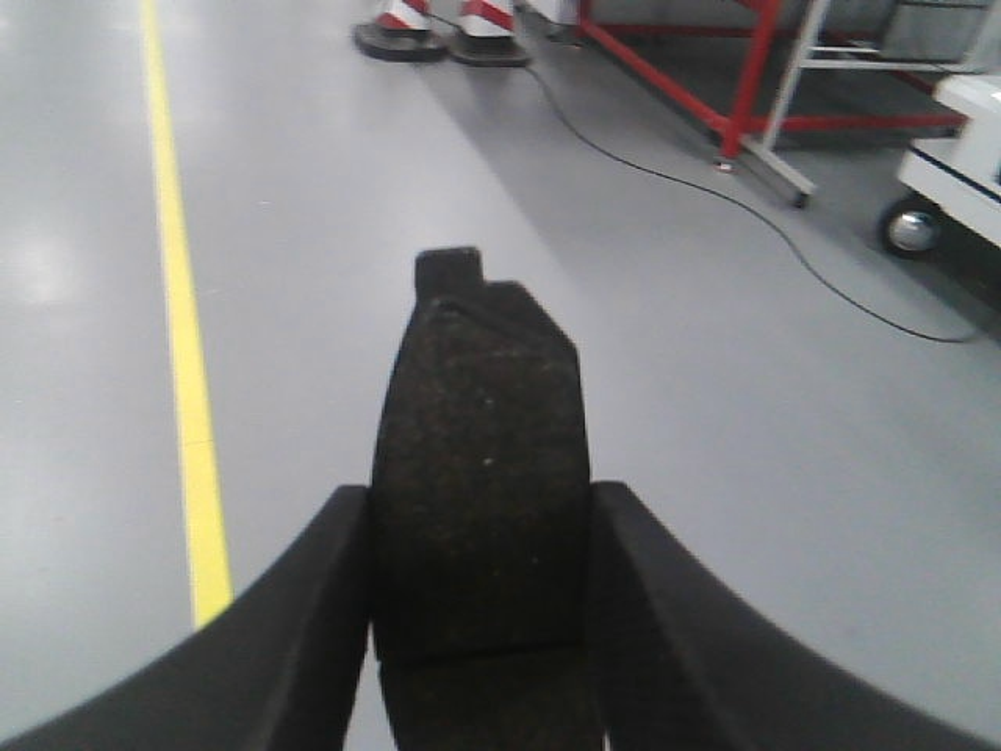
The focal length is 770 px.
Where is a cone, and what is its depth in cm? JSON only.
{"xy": [398, 38], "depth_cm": 335.5}
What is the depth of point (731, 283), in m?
2.220
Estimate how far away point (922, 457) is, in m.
1.722
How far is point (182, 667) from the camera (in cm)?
7.8
